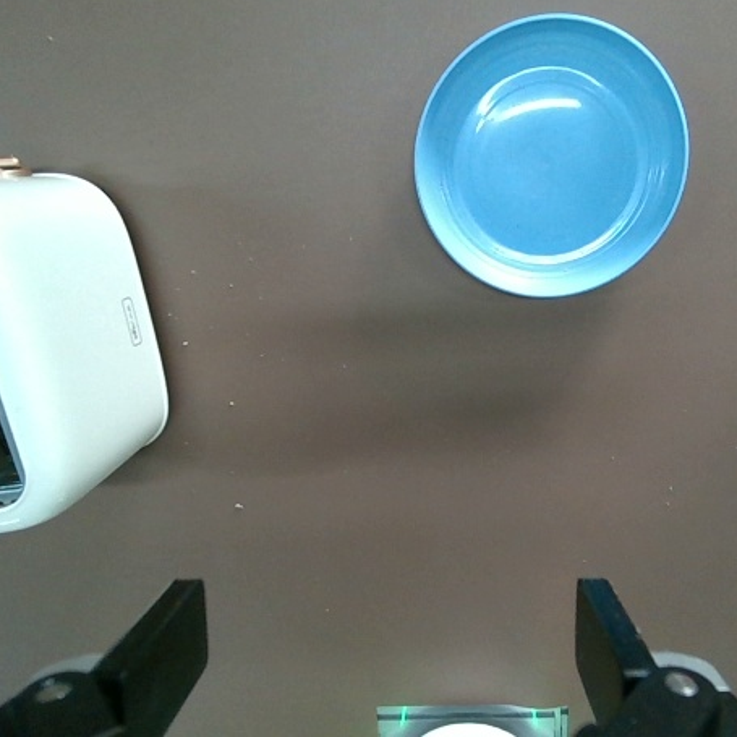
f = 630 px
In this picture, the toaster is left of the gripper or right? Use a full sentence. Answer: To reach the toaster, the hand has to go left.
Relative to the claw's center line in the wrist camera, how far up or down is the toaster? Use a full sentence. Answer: The vertical component of the toaster's offset from the gripper axis, in the wrist image, is 32 mm up.
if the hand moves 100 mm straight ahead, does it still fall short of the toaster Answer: yes
